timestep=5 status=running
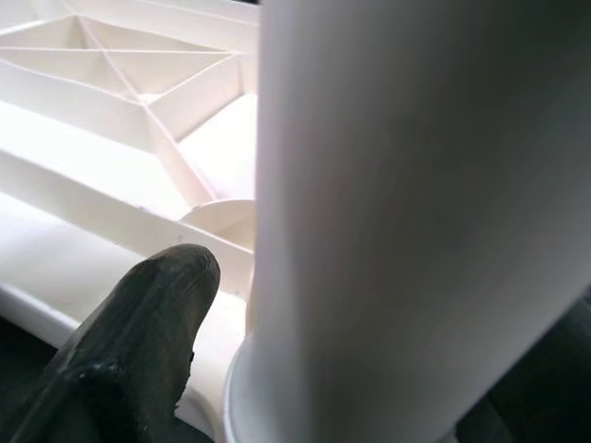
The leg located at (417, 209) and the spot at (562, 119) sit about 1.9 cm from each other.
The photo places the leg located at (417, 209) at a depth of 5.0 cm.
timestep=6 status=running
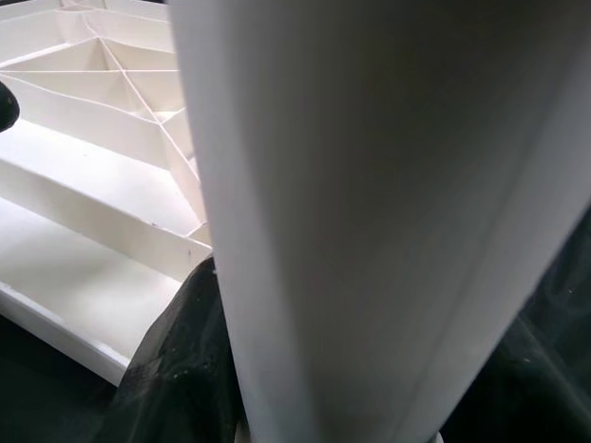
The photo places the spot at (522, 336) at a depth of 6.2 cm.
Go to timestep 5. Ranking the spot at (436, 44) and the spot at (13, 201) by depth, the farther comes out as the spot at (13, 201).
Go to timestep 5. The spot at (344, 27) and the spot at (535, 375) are 6.1 cm apart.
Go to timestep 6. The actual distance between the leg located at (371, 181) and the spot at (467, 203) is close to 1.3 cm.
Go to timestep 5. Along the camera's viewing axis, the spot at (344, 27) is 3.9 cm out.
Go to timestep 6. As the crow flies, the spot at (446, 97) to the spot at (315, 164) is 1.7 cm.
